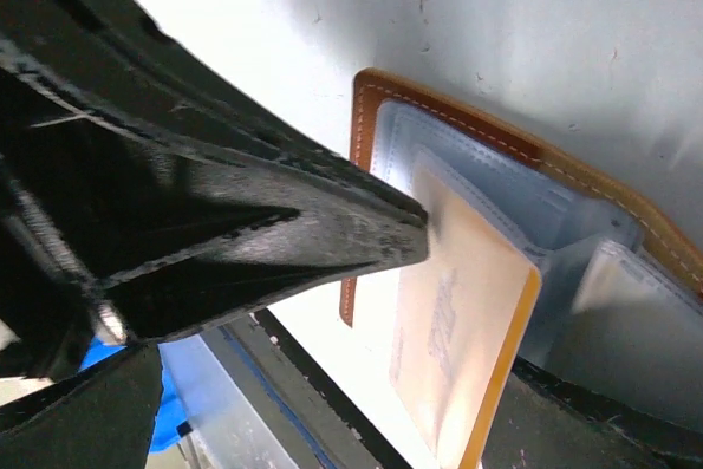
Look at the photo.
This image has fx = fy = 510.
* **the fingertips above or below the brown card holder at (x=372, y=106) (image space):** below
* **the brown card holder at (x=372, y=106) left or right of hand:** right
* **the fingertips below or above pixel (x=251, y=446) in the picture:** above
